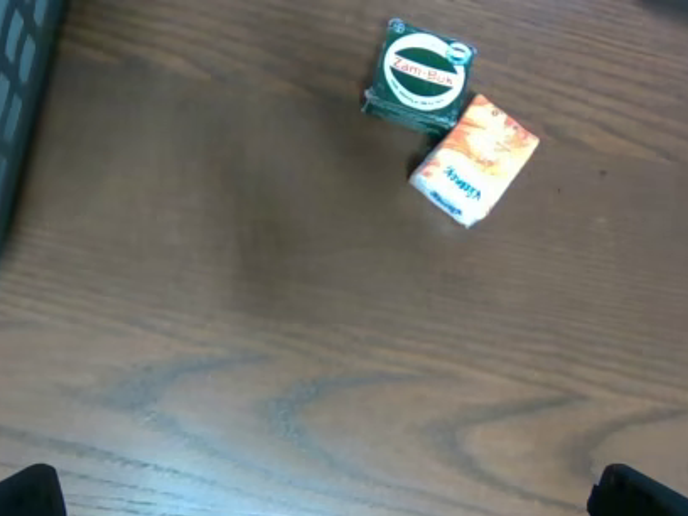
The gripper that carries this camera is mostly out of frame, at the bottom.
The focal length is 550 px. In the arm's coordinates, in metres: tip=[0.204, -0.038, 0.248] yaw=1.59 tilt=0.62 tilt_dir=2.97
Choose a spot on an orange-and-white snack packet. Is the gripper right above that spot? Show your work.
Orange-and-white snack packet: pixel (462, 177)
Going straight down, the gripper lands at: (265, 418)
Gap right in the picture ≈ 0.121 m
Gap up in the picture ≈ 0.155 m
Picture right, in the arm's axes = (cos(yaw), sin(yaw)) = (cos(1.59), sin(1.59)) = (-0.019, 1.000)
Picture up, in the arm's axes = (-sin(yaw), cos(yaw)) = (-1.000, -0.019)
Move = gap right * picture right + gap up * picture up = 0.121 * (-0.019, 1.000) + 0.155 * (-1.000, -0.019) = (-0.157, 0.118) m
New position = tip + move = (0.204, -0.038) + (-0.157, 0.118) = (0.047, 0.080) m
Length of the move = sqrt((-0.157)^2 + 0.118^2) = 0.196 m
Lined up (within 0.02 m)? 0.196 >= 0.02, so no
